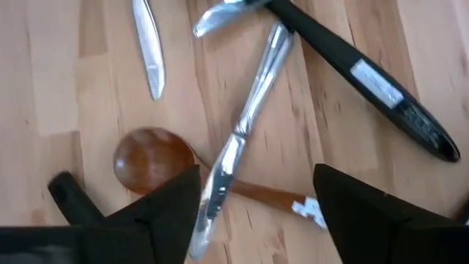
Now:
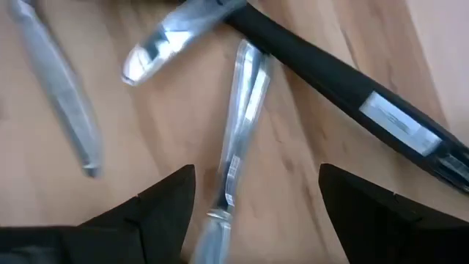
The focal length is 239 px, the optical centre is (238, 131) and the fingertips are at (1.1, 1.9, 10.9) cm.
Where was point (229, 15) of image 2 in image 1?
[269, 0]
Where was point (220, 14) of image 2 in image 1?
[262, 0]
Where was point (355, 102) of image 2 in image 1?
[347, 65]
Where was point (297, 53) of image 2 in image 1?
[312, 28]
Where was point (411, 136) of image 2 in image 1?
[382, 91]
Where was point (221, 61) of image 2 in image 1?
[259, 34]
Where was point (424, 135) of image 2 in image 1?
[392, 91]
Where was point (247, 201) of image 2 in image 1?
[261, 132]
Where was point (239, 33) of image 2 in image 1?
[275, 15]
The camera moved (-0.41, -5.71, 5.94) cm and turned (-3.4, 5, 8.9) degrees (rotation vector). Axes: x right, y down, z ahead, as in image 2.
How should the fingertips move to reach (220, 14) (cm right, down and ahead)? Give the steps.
Match in image 1: (262, 0)
Lens distortion: small
Without the rotation = (262, 0) rotated by (3.4, -5, -8.9) degrees = (219, -19)
Parallax in y = -19 - 14 = -33 px
Pixels from centre = -19 - 131 = -150 px
Depth = (focal length * move down - pixels from centre * move ahead) / parallax = (239 * (-5.71) - (-150) * 5.94) / (-33) = (-1364.69 - (-891)) / (-33) = -473.69 / (-33) = 14.4 cm
Right of the camera = (x - centre x) * depth / focal length = (220 - 238) * 14.4 / 239 = -1.1 cm
Down from the camera = (y - centre y) * depth / focal length = (14 - 131) * 14.4 / 239 = -7.0 cm
From the fingertips = (right, down, depth) - fingertips = (-1.1, -7.0, 14.4) - (1.1, 1.9, 10.9) = (-2.2, -8.9, 3.5) cm
Between the fingers? no
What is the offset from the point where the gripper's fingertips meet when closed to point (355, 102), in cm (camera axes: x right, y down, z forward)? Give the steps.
Match in image 1: (347, 65)
Lens distortion: small
Without the rotation = (347, 65) rotated by (3.4, -5, -8.9) degrees = (312, 38)
Parallax in y = 38 - 102 = -64 px
Pixels from centre = 38 - 131 = -93 px
Depth = (focal length * move down - pixels from centre * move ahead) / parallax = (239 * (-5.71) - (-93) * 5.94) / (-64) = (-1364.69 - (-552.42)) / (-64) = -812.27 / (-64) = 12.7 cm
Right of the camera = (x - centre x) * depth / focal length = (355 - 238) * 12.7 / 239 = 6.2 cm
Down from the camera = (y - centre y) * depth / focal length = (102 - 131) * 12.7 / 239 = -1.5 cm
From the fingertips = (right, down, depth) - fingertips = (6.2, -1.5, 12.7) - (1.1, 1.9, 10.9) = (5.1, -3.4, 1.8) cm
Between the fingers? no
